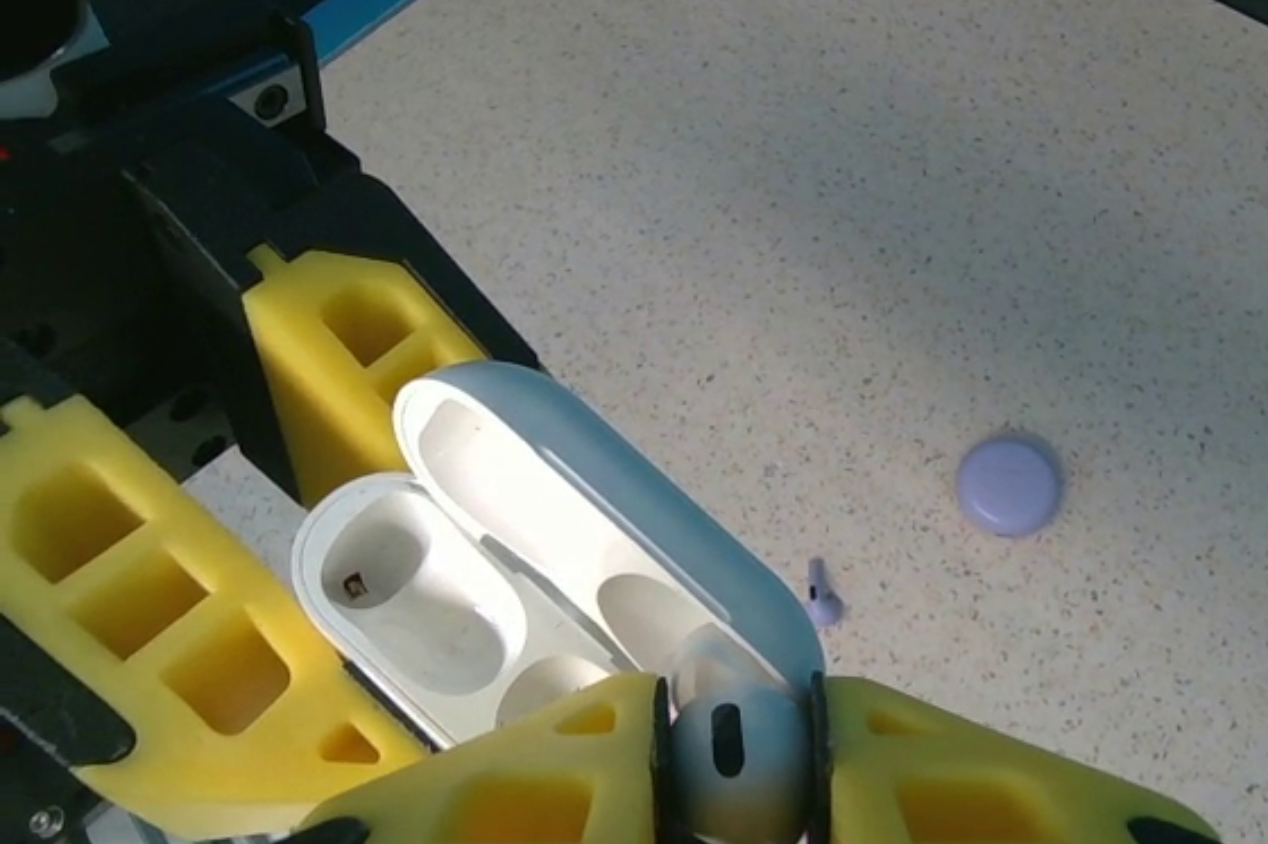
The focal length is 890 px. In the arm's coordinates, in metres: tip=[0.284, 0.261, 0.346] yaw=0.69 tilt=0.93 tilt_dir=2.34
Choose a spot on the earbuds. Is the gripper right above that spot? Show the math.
Earbuds: at (737, 770)
Going straight down, the gripper lands at: (741, 725)
Gap right in the image ≈ 0.001 m
Gap up in the image ≈ -0.006 m
Image right, in the arm's axes = (cos(yaw), sin(yaw)) = (cos(0.69), sin(0.69)) = (0.771, 0.637)
Image up, in the arm's axes = (-sin(yaw), cos(yaw)) = (-0.637, 0.771)
Move = gap right × image right + gap up × image up = 0.001 × (0.771, 0.637) + (-0.006) × (-0.637, 0.771) = (0.005, -0.004) m
Target = tip + move = (0.284, 0.261) + (0.005, -0.004) = (0.289, 0.257) m
Distance to move = √(0.005² + (-0.004)²) = 0.006 m
Lined up (within 0.02 m)? 0.006 < 0.02, so yes
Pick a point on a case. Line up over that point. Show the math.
Case: at (429, 603)
Going straight down, the gripper lands at: (741, 725)
Gap right in the image ≈ -0.038 m
Gap up in the image ≈ 0.014 m
Image right, in the arm's axes = (cos(yaw), sin(yaw)) = (cos(0.69), sin(0.69)) = (0.771, 0.637)
Image up, in the arm's axes = (-sin(yaw), cos(yaw)) = (-0.637, 0.771)
Move = gap right × image right + gap up × image up = -0.038 × (0.771, 0.637) + 0.014 × (-0.637, 0.771) = (-0.038, -0.013) m
Target = tip + move = (0.284, 0.261) + (-0.038, -0.013) = (0.246, 0.248) m
Distance to move = √((-0.038)² + (-0.013)²) = 0.040 m
Lined up already (within 0.02 m)? 0.040 ≥ 0.02, so no
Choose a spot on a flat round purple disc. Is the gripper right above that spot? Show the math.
Flat round purple disc: at (1006, 485)
Going straight down, the gripper lands at: (741, 725)
Gap right in the image ≈ 0.095 m
Gap up in the image ≈ 0.141 m
Image right, in the arm's axes = (cos(yaw), sin(yaw)) = (cos(0.69), sin(0.69)) = (0.771, 0.637)
Image up, in the arm's axes = (-sin(yaw), cos(yaw)) = (-0.637, 0.771)
Move = gap right × image right + gap up × image up = 0.095 × (0.771, 0.637) + 0.141 × (-0.637, 0.771) = (-0.017, 0.169) m
Target = tip + move = (0.284, 0.261) + (-0.017, 0.169) = (0.267, 0.430) m
Distance to move = √((-0.017)² + 0.169²) = 0.170 m
Lined up (within 0.02 m)? 0.170 ≥ 0.02, so no
